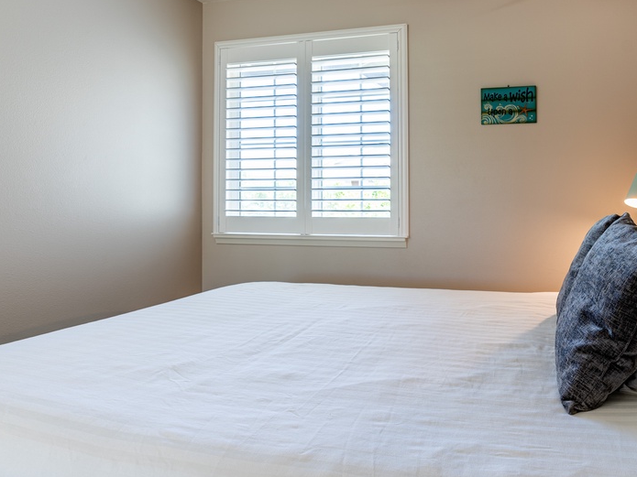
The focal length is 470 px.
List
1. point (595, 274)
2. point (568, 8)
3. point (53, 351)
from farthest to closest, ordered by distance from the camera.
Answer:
point (568, 8)
point (53, 351)
point (595, 274)

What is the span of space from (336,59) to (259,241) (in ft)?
4.35

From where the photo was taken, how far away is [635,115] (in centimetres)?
238

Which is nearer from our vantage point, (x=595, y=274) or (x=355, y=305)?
(x=595, y=274)

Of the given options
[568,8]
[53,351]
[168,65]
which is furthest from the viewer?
[168,65]

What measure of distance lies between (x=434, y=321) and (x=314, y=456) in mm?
975

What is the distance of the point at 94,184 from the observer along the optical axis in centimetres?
276

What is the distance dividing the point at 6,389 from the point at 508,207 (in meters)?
2.43

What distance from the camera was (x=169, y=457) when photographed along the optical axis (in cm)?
86

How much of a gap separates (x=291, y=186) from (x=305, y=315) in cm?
151

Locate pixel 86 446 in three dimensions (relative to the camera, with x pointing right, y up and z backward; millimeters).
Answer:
(-419, -382, -923)

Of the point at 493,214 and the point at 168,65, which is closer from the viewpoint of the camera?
the point at 493,214

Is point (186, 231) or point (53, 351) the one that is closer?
point (53, 351)

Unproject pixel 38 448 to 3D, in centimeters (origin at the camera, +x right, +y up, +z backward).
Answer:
(-51, -39, -95)

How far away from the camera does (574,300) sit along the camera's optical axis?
3.71 ft

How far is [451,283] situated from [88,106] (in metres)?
2.30

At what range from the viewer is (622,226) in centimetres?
121

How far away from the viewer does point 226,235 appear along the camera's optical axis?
341cm

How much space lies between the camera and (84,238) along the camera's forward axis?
8.91 ft

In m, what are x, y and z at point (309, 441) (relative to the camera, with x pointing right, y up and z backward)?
(-0.01, -0.36, -0.85)

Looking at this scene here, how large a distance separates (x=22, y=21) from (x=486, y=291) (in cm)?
265

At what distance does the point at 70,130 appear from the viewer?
2.61 m

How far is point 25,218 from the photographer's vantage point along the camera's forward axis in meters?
2.42
